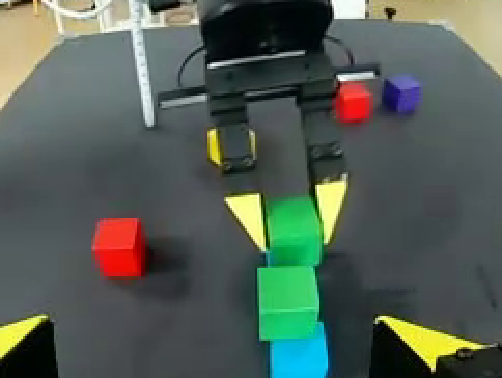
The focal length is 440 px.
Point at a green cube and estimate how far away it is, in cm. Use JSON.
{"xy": [287, 289], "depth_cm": 21.8}
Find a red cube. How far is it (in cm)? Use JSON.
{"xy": [121, 246], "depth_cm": 28.8}
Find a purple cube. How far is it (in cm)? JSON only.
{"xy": [403, 90], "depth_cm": 44.0}
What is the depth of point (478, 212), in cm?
32.8
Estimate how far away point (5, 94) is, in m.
2.362
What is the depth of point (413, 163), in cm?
38.7
